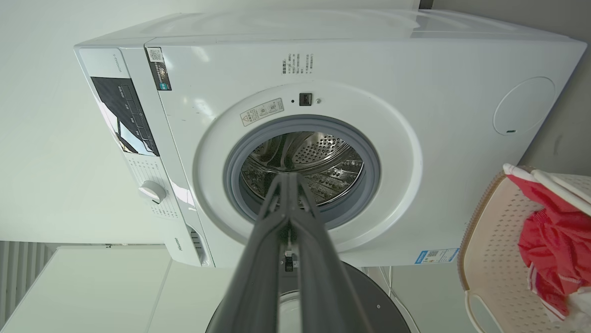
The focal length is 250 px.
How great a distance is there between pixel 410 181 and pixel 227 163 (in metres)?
0.399

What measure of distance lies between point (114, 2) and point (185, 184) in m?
0.762

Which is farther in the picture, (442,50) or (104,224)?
(104,224)

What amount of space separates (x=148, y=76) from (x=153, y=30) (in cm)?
13.6

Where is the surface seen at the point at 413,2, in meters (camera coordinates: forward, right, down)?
(0.874, 0.410, -0.571)

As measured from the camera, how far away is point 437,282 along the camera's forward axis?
0.888 meters

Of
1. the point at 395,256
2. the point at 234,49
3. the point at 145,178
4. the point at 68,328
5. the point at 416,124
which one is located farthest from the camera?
the point at 68,328

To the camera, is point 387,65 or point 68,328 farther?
point 68,328

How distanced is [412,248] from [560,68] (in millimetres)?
494

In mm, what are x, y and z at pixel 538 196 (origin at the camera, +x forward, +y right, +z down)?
(370, 358, 44)

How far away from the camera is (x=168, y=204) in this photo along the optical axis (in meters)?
0.571

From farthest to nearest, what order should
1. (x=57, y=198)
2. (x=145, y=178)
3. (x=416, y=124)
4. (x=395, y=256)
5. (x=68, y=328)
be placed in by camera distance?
(x=57, y=198) → (x=68, y=328) → (x=395, y=256) → (x=145, y=178) → (x=416, y=124)

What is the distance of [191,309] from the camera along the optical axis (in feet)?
4.001

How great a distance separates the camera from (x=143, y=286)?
51.79 inches

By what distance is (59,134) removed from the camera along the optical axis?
106.1 cm

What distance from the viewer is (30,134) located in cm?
104.9

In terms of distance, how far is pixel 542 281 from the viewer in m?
0.466

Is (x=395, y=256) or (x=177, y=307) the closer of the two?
(x=395, y=256)

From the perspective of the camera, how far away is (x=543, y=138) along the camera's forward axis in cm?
50.1

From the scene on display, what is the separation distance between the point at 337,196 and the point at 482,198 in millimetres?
325

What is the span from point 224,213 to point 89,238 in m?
1.474

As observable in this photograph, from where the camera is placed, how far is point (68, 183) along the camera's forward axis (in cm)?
122.6

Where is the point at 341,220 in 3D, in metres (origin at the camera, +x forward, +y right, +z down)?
(0.645, 0.116, 0.139)
